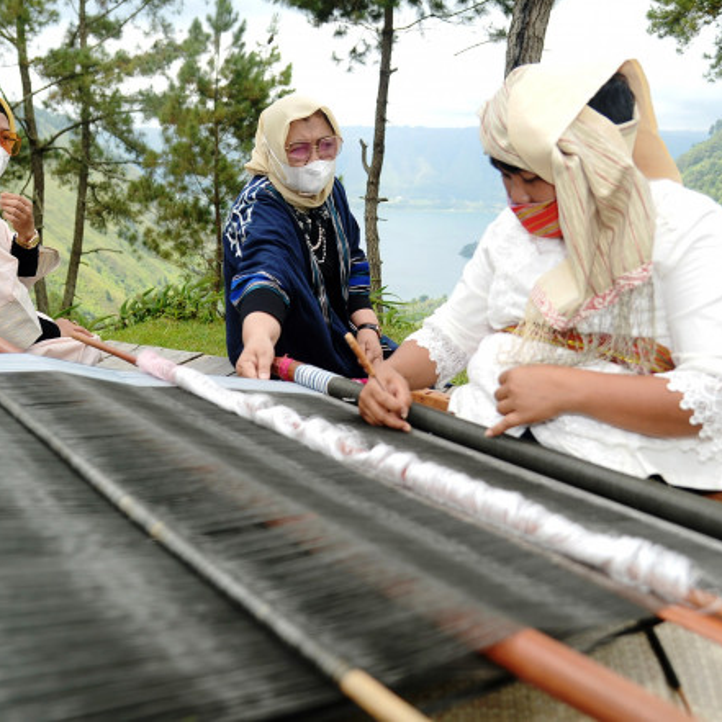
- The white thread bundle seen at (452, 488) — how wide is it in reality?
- 0.05 metres
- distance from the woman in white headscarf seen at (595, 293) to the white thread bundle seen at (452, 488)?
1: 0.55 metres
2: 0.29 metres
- 1
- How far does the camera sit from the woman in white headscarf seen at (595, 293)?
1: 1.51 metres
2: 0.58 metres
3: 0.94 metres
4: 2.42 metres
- 1
